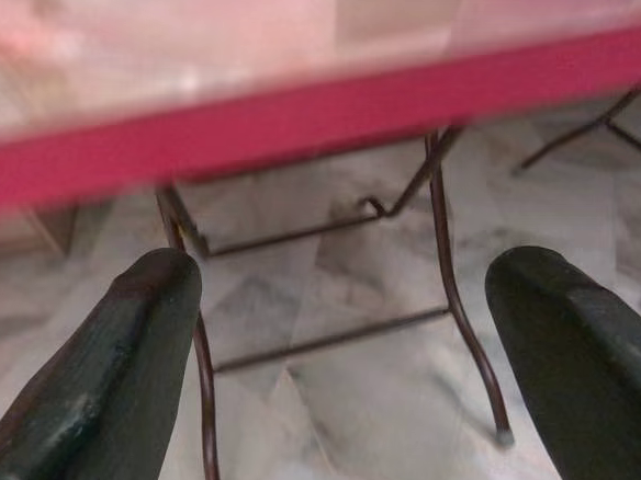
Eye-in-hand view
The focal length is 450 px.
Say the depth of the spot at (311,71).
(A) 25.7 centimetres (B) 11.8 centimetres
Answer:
(B) 11.8 centimetres
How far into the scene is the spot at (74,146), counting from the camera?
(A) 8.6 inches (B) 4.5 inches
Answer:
(B) 4.5 inches
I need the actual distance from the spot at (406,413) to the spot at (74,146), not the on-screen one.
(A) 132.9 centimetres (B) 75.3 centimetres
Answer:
(B) 75.3 centimetres
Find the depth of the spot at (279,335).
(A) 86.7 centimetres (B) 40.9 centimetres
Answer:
(A) 86.7 centimetres
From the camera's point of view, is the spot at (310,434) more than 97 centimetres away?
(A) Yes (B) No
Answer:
(B) No
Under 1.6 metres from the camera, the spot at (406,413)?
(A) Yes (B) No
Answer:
(A) Yes
